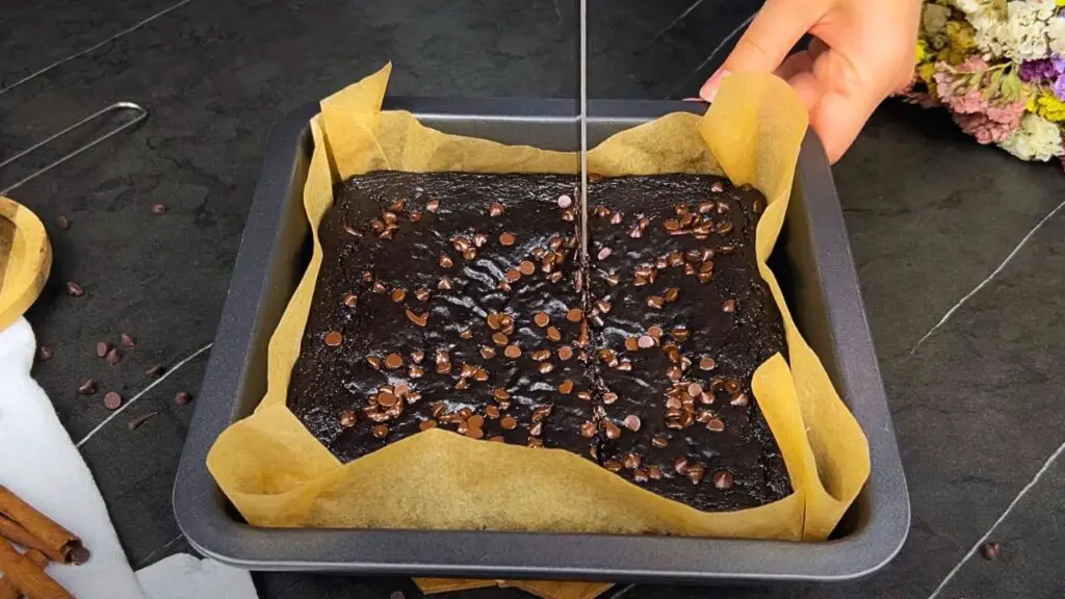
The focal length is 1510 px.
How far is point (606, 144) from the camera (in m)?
0.624
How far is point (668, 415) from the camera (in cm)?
54.1
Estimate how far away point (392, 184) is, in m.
0.626
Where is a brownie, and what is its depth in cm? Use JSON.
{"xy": [547, 326], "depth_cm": 57.4}
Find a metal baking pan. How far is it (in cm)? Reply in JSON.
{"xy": [530, 551], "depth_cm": 48.4}
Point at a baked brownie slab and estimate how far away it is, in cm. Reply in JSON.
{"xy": [681, 338], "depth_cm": 56.6}
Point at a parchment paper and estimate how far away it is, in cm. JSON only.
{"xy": [505, 471], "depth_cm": 50.2}
